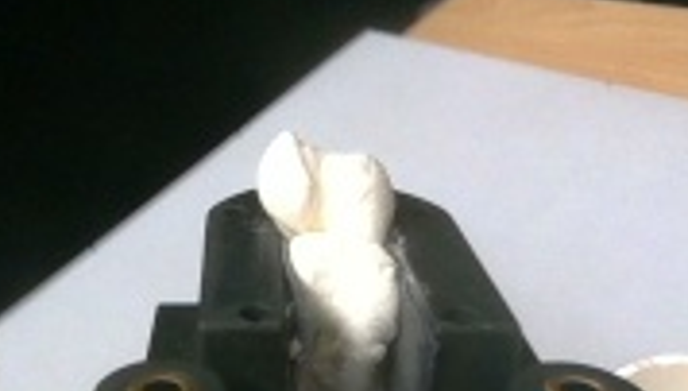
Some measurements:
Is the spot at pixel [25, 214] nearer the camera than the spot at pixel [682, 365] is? No.
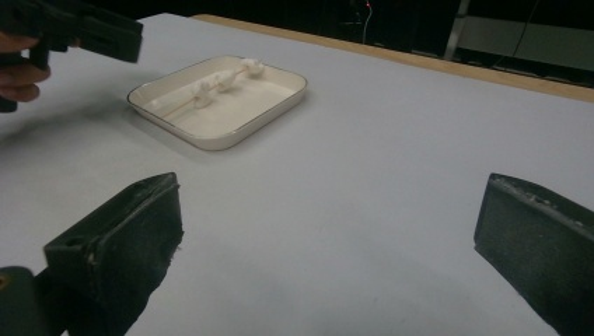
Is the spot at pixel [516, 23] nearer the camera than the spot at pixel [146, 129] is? No.
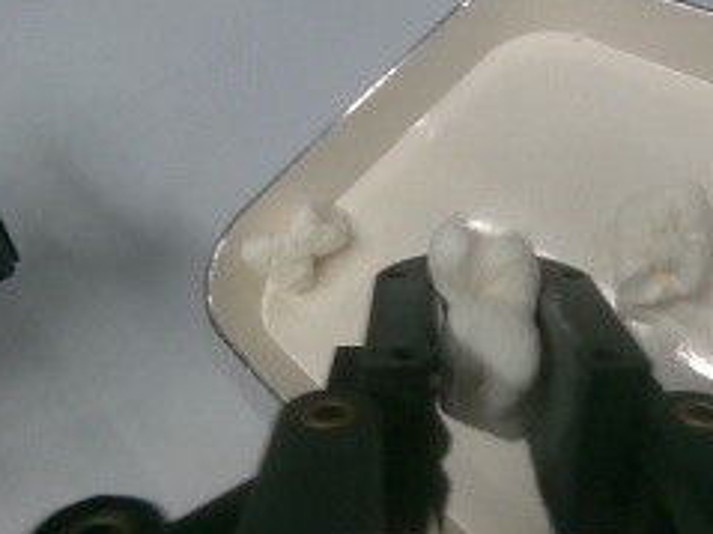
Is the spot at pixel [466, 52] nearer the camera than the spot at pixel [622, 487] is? No.
